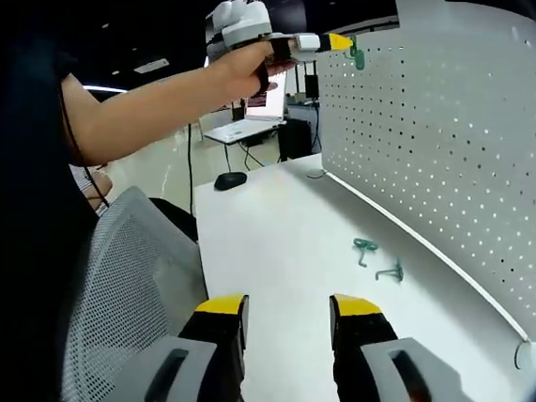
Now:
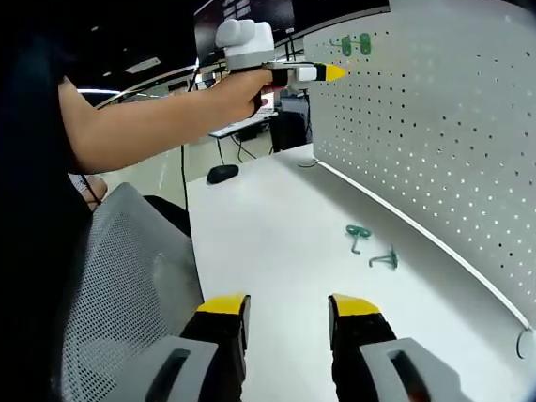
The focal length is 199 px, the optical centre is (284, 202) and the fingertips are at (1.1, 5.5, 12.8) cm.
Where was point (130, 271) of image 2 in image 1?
[137, 276]
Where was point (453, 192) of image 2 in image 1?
[460, 208]
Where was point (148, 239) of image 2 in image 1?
[155, 242]
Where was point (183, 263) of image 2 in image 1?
[190, 269]
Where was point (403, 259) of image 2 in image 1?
[409, 273]
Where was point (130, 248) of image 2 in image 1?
[136, 251]
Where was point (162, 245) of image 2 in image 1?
[169, 250]
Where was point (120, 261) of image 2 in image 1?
[126, 264]
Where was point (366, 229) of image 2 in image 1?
[373, 243]
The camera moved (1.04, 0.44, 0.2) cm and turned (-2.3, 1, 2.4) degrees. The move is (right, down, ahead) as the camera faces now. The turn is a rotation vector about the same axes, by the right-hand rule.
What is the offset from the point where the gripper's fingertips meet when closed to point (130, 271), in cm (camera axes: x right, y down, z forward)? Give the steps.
Same point in image 1: (137, 276)
Lens distortion: too large to triangulate
Depth ≈ 18.2 cm
Right of the camera ≈ -19.3 cm
Down from the camera ≈ 8.7 cm
Offset = (right, down, depth) - fingertips = (-19.3, 8.7, 18.2) - (1.1, 5.5, 12.8) = (-20.4, 3.2, 5.4) cm
If I closed now, would that point be between the fingertips? no
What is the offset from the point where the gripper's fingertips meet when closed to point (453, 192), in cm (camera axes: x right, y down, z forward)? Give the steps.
Same point in image 1: (460, 208)
Lens distortion: too large to triangulate
Depth ≈ 21.7 cm
Right of the camera ≈ 25.2 cm
Down from the camera ≈ -1.5 cm
Offset = (right, down, depth) - fingertips = (25.2, -1.5, 21.7) - (1.1, 5.5, 12.8) = (24.1, -7.0, 8.9) cm
If I closed now, would that point be between the fingertips? no
